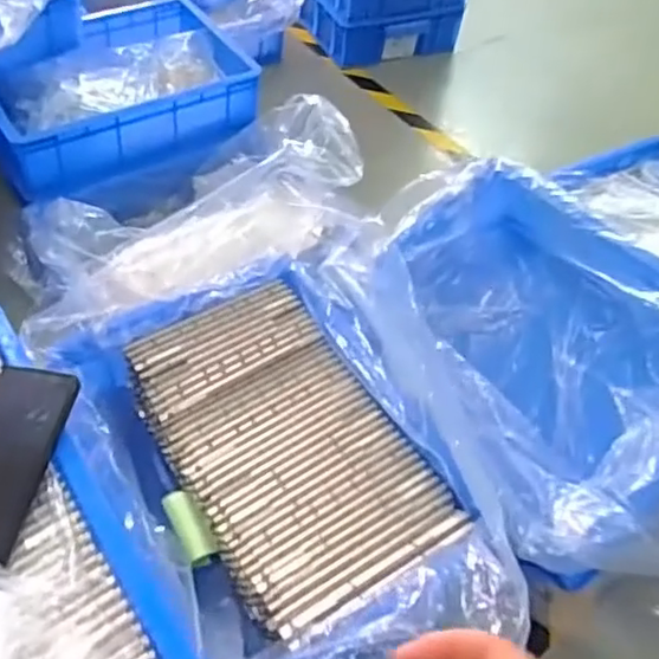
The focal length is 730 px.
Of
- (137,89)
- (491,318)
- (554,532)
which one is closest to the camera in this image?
(554,532)

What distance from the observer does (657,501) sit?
68.8 centimetres

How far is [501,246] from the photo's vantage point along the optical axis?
3.199 ft

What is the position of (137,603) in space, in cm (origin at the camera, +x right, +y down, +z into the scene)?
(-13.6, 19.2, 53.8)

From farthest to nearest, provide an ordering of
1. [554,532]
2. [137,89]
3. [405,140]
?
[405,140]
[137,89]
[554,532]

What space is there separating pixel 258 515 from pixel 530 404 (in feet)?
1.098

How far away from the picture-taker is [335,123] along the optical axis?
0.974 m

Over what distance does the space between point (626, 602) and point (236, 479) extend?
1.712 ft

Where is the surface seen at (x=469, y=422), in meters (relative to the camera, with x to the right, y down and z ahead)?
(0.139, 0.091, 0.760)

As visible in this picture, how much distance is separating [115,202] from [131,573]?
704 mm

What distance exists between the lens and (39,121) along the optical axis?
106.8cm

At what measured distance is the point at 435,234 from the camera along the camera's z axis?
93.0 cm

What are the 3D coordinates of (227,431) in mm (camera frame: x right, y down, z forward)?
(-106, 104, 777)

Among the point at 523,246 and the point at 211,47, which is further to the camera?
the point at 211,47

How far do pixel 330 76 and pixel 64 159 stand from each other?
2.208ft

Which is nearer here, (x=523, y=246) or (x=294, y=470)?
(x=294, y=470)

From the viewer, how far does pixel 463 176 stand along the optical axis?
36.70 inches

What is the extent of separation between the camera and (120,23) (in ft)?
4.076

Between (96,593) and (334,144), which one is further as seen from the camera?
(334,144)

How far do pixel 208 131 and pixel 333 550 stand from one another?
71.4cm

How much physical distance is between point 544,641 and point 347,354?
373 mm

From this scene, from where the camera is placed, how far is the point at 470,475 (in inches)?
27.89

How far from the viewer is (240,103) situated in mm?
1151
